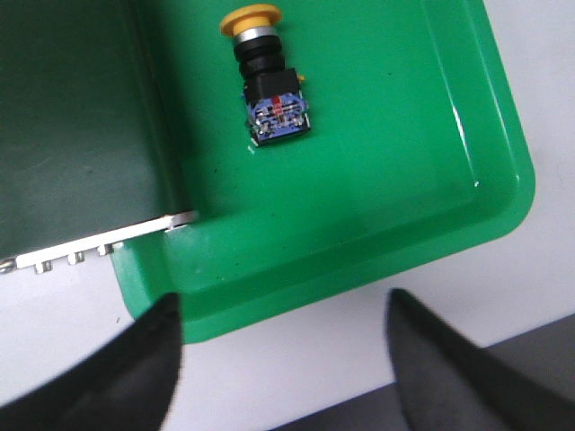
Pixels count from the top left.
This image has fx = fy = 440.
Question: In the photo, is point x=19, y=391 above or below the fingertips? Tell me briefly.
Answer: In the photo, point x=19, y=391 is below the fingertips.

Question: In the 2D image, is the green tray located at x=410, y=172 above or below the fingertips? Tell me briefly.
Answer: In the 2D image, the green tray located at x=410, y=172 is above the fingertips.

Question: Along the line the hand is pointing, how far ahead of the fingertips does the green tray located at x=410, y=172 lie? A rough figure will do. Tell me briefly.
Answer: 19 cm in the pointing direction.

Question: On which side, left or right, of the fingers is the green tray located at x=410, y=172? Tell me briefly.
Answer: Hmm, right.

